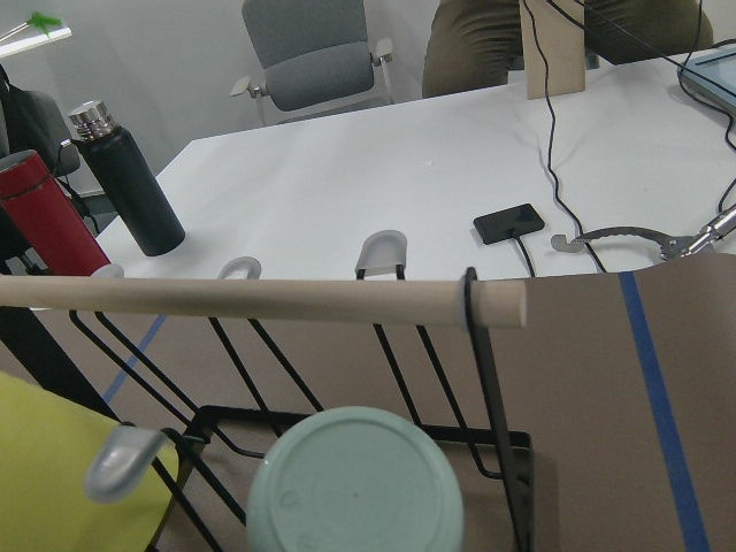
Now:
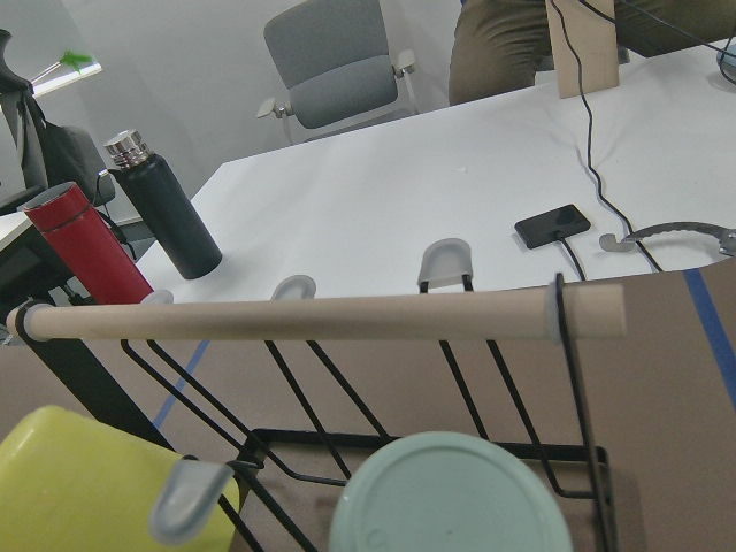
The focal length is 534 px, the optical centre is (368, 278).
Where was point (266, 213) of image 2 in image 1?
[232, 194]
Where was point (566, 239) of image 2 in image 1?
[520, 237]
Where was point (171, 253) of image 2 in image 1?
[133, 229]
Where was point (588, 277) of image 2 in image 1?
[537, 275]
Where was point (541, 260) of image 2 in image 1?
[494, 256]
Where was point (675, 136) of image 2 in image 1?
[631, 144]
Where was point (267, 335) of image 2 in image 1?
[208, 311]
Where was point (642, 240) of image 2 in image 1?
[590, 242]
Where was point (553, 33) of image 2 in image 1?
[525, 34]
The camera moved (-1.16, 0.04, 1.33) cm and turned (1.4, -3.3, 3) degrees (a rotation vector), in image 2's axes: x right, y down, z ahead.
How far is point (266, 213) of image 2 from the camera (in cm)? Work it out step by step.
In image 1: (232, 194)
Lens distortion: small
Corrected for the turn = (232, 194) rotated by (-1.4, 3.3, -3) degrees = (261, 215)
Parallax in x = 261 - 266 = -5 px, too small to triangulate
Estimated depth ≈ 93.5 cm
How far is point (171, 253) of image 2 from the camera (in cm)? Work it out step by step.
In image 1: (133, 229)
Lens distortion: small
Corrected for the turn = (133, 229) rotated by (-1.4, 3.3, -3) degrees = (167, 254)
Parallax in x = 167 - 171 = -4 px, too small to triangulate
Estimated depth ≈ 80.3 cm
